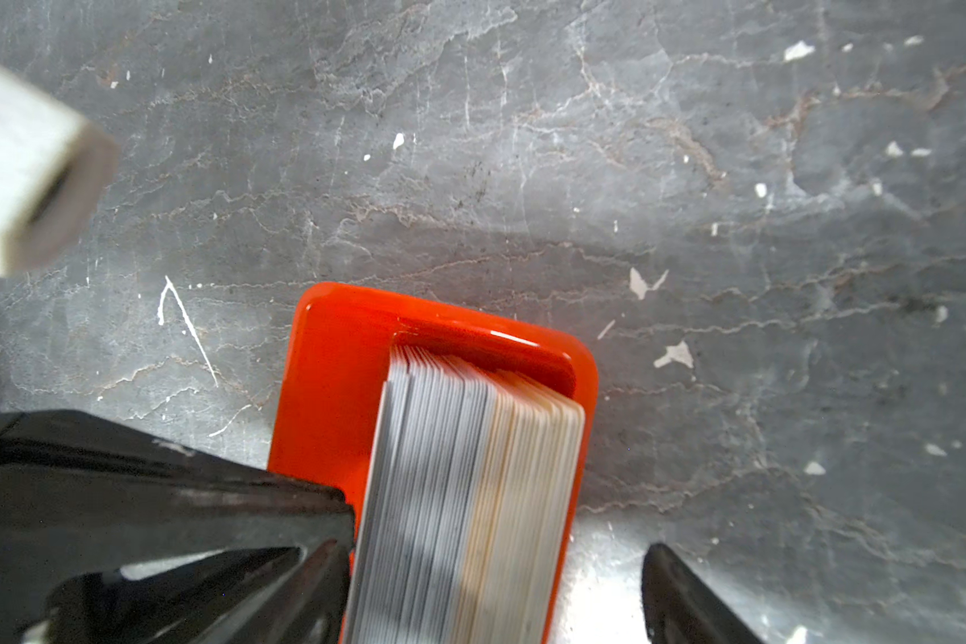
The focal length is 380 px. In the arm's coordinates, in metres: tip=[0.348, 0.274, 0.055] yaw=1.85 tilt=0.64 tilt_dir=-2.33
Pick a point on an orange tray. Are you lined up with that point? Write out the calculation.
Orange tray: pixel (303, 446)
Spot straight below the gripper: (493, 560)
Error right in the image ≈ -0.069 m
Error up in the image ≈ 0.021 m
Image right, in the arm's axes = (cos(yaw), sin(yaw)) = (cos(1.85), sin(1.85)) = (-0.276, 0.961)
Image up, in the arm's axes = (-sin(yaw), cos(yaw)) = (-0.961, -0.276)
Move = error right × image right + error up × image up = -0.069 × (-0.276, 0.961) + 0.021 × (-0.961, -0.276) = (-0.001, -0.072) m
Goal = tip + move = (0.348, 0.274) + (-0.001, -0.072) = (0.347, 0.202) m
Distance to move = √((-0.001)² + (-0.072)²) = 0.072 m
Lined up (within 0.02 m)? 0.072 ≥ 0.02, so no
